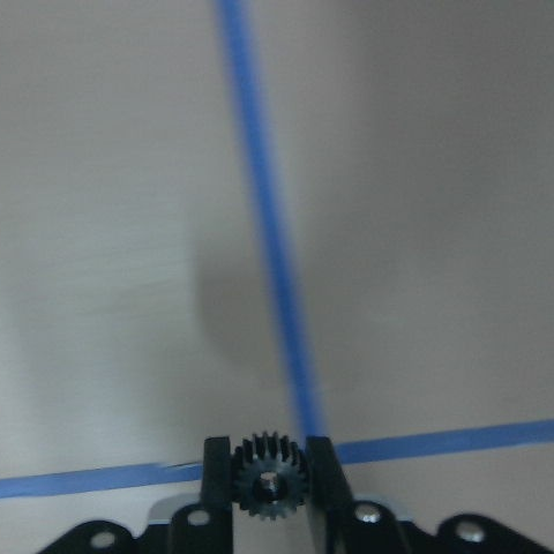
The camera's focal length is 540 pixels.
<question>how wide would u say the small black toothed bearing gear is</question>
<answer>approximately 0.018 meters</answer>
